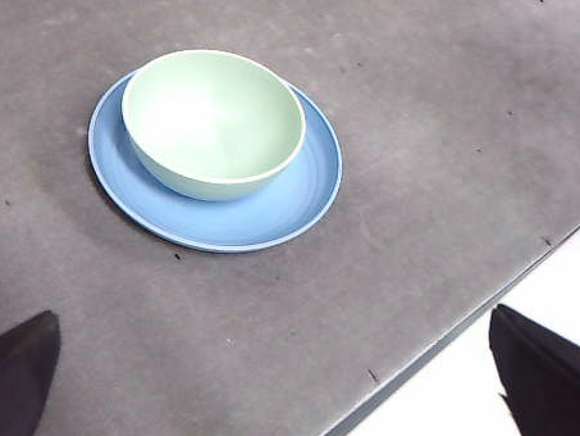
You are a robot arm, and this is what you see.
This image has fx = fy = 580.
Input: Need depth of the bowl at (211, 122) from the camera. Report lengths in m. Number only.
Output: 0.493
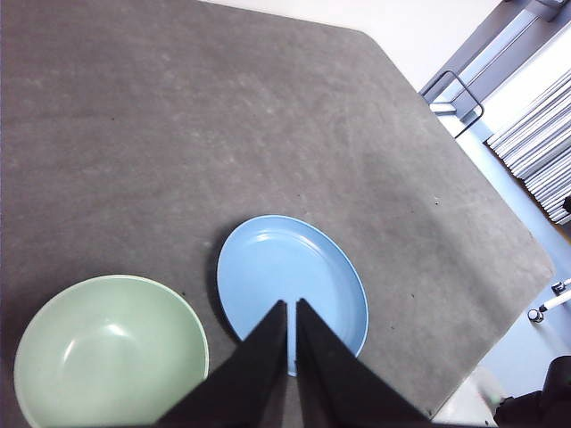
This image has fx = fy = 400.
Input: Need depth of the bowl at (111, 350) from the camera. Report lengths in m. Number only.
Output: 0.360
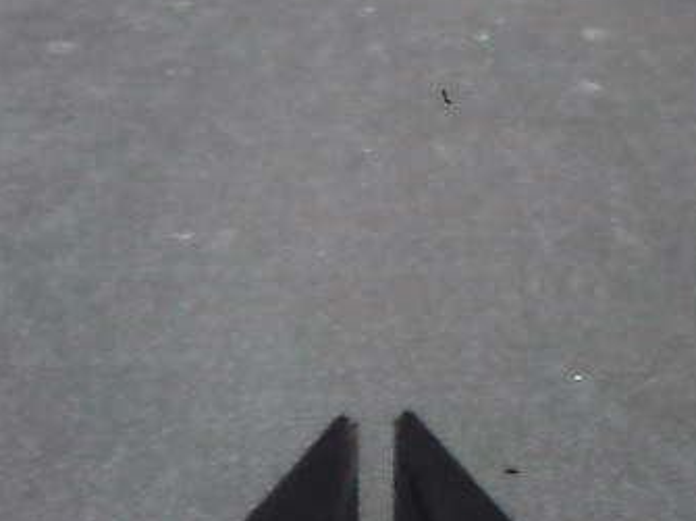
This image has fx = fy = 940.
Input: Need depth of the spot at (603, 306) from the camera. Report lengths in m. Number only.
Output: 0.334
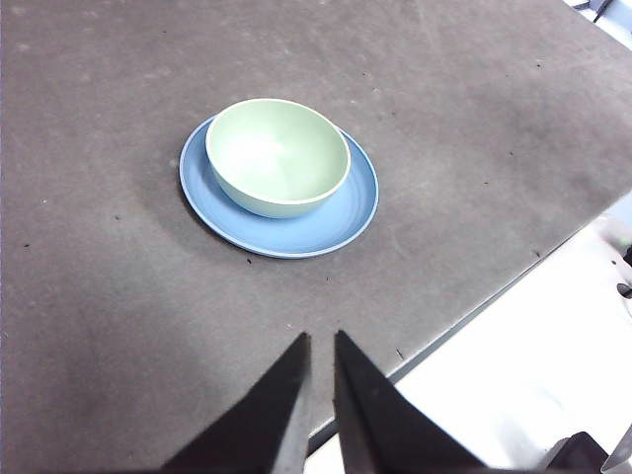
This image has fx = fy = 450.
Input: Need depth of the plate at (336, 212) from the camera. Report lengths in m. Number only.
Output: 0.464
